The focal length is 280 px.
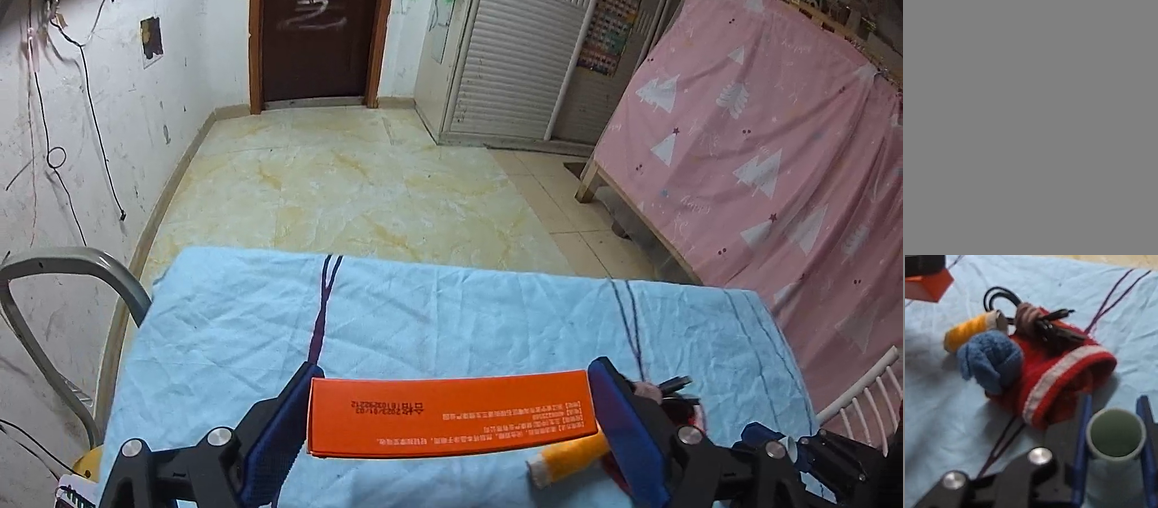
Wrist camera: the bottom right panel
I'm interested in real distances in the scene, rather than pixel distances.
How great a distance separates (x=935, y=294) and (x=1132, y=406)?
149mm

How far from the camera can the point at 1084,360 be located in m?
0.15

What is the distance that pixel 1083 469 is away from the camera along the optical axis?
8.7 centimetres

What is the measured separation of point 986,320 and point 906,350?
0.334 ft

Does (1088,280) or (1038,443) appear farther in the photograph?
(1088,280)

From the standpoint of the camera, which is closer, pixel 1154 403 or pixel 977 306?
pixel 1154 403

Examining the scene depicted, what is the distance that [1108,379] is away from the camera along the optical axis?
0.538ft

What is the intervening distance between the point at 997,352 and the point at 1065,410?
47 mm

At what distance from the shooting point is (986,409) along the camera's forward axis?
0.18 meters

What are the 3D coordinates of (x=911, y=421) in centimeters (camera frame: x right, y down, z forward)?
(-8.6, 3.0, 18.6)

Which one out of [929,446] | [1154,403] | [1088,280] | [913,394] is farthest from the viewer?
[1088,280]

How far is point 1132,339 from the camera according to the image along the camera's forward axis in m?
0.18

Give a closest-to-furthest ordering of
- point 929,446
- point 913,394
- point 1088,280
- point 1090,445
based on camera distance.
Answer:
point 1090,445 < point 929,446 < point 913,394 < point 1088,280

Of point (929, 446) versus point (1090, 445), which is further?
point (929, 446)

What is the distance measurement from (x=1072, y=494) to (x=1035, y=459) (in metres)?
0.02

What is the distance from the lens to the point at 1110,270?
0.23 meters

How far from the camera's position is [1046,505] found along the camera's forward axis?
76mm

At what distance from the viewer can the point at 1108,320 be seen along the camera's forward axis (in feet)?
0.63

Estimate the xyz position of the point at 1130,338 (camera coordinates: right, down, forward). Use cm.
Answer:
(6.6, -2.8, 17.7)

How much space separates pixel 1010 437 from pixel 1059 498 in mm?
87

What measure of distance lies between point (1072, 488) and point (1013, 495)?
1.8 cm

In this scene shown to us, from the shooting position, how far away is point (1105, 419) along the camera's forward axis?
0.340 feet

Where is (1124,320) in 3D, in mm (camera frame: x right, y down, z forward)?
(65, -43, 188)
